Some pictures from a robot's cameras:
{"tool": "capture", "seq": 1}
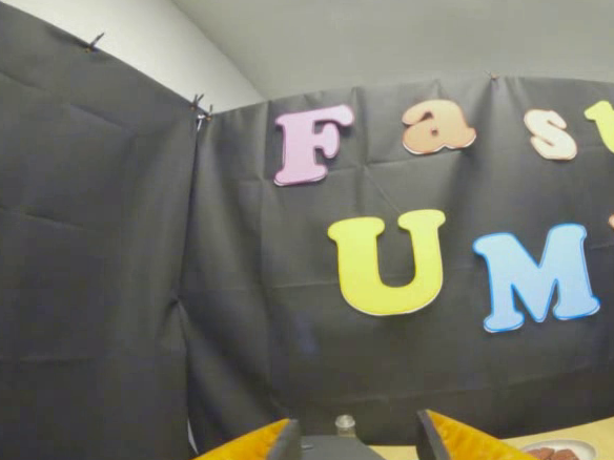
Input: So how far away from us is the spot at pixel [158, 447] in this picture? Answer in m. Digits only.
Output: 0.744
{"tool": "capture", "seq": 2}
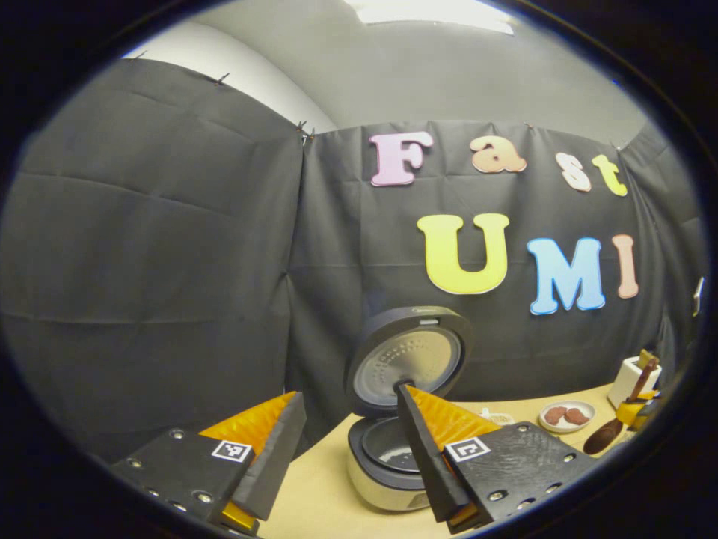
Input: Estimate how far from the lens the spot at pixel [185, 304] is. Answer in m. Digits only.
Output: 0.551
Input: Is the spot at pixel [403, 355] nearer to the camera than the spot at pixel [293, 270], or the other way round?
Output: spot at pixel [403, 355]
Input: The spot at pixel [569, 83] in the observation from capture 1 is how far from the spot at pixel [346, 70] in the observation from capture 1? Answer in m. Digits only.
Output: 2.122
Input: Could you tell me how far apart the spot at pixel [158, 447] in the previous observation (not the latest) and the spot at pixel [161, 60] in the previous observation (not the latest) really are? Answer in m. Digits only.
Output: 2.235
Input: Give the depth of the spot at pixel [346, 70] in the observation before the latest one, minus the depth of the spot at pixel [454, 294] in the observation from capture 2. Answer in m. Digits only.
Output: 1.930
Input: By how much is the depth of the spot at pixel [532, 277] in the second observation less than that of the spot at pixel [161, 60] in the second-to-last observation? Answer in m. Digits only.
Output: 1.029
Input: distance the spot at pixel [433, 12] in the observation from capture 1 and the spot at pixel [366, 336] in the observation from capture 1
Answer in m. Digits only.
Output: 2.475
